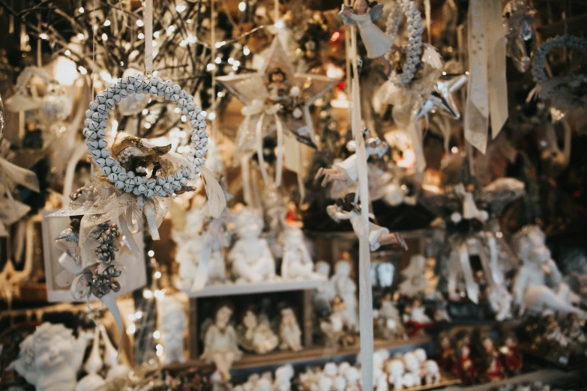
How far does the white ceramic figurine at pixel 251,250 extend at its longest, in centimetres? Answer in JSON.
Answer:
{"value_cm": 12.3}
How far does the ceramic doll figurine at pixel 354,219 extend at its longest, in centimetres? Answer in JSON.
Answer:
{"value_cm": 10.6}
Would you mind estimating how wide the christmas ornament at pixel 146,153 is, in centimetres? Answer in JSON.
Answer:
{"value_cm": 11.6}
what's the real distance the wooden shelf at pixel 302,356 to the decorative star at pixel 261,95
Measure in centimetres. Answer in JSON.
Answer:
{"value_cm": 41.8}
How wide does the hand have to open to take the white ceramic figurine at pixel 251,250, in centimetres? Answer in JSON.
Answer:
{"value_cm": 6.6}
